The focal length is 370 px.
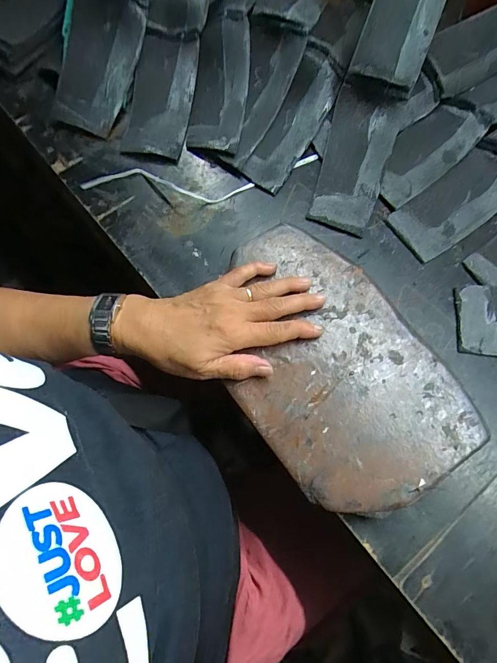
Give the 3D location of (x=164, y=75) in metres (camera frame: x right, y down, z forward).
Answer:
(-0.100, -0.304, 0.439)

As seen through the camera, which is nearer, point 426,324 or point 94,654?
point 94,654

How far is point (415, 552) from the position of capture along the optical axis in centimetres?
30.2

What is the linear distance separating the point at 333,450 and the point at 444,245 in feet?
0.817

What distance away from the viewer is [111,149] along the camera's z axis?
0.447 meters

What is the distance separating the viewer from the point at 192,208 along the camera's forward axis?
1.356 ft

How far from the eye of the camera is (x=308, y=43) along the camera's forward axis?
15.67 inches

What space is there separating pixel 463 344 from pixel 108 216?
1.285 ft

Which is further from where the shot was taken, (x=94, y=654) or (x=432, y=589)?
(x=432, y=589)

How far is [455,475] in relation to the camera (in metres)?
0.321

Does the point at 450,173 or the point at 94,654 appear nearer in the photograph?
the point at 94,654

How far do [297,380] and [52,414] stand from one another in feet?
0.631

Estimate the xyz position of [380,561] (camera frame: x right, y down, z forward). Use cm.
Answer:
(10.7, 18.6, 29.9)

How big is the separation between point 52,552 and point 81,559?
16 mm

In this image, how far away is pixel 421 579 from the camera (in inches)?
11.63

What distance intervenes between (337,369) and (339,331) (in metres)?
0.036

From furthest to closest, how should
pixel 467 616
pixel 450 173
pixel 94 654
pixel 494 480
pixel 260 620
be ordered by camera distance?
pixel 450 173, pixel 260 620, pixel 494 480, pixel 467 616, pixel 94 654

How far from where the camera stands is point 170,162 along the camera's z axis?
1.432ft

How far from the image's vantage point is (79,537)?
0.621 ft

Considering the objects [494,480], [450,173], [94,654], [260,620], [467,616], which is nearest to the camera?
[94,654]

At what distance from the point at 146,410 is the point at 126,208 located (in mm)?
227

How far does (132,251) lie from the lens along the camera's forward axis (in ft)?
1.286

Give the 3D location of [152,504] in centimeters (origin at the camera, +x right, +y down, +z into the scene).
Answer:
(-6.4, 11.5, 24.6)
